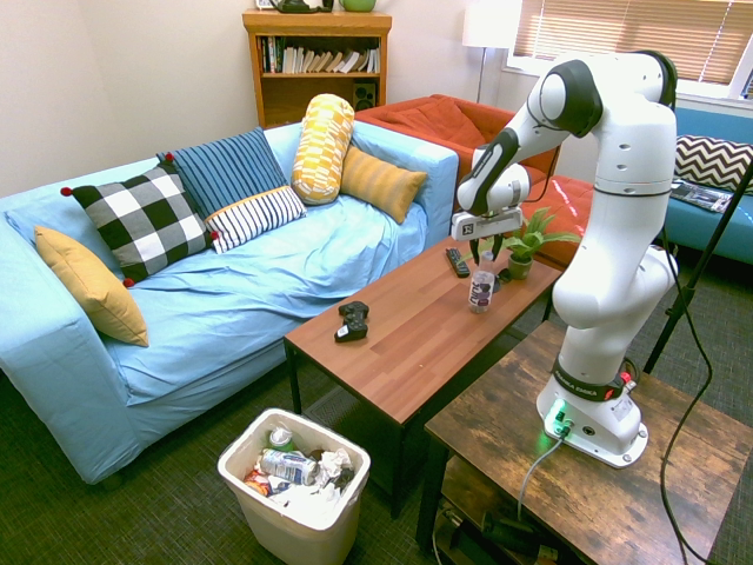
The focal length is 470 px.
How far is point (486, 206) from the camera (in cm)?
108.3
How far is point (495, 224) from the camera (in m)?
1.27
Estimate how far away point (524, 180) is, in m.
1.09
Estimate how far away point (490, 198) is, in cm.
107.2
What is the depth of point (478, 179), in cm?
103.9
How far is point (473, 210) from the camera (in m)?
1.09
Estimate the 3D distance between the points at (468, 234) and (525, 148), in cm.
37.4
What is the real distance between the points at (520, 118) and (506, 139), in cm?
4.6
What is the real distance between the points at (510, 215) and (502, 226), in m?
0.03
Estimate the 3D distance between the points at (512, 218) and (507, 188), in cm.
20.8
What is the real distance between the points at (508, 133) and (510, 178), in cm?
17.2
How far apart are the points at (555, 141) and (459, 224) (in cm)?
38.1
